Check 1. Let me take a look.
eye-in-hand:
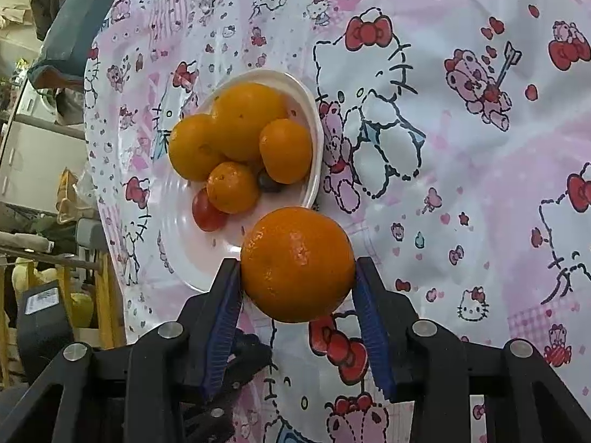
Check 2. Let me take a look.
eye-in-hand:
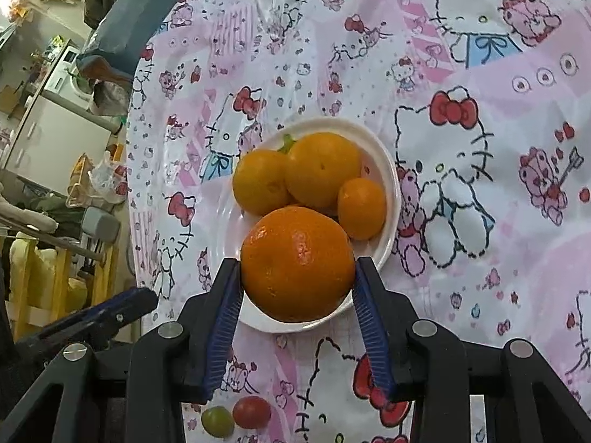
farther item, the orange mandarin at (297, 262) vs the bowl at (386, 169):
The bowl
